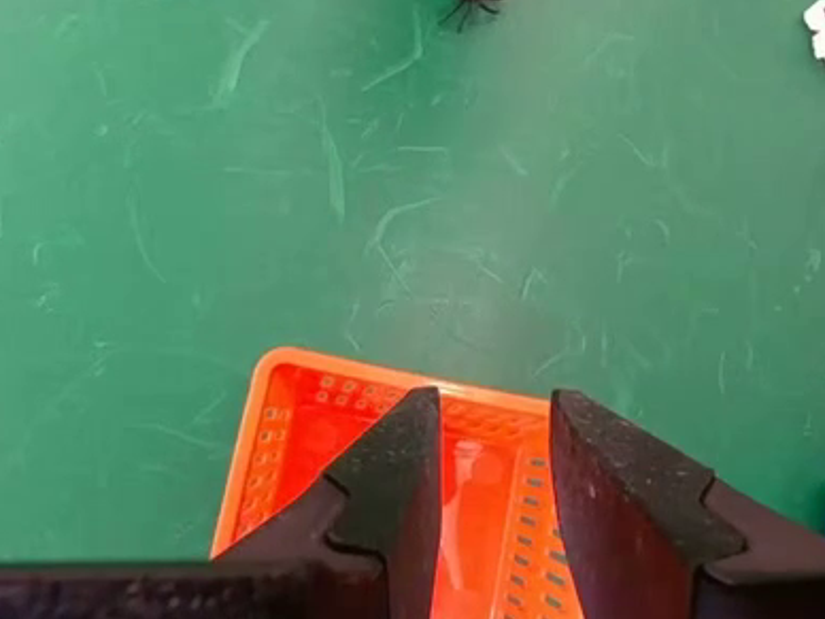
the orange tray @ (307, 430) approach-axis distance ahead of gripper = 4.7 in.
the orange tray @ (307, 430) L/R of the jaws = Left.
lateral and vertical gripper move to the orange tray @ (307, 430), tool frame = Left by 2.2 in, down by 2.9 in.
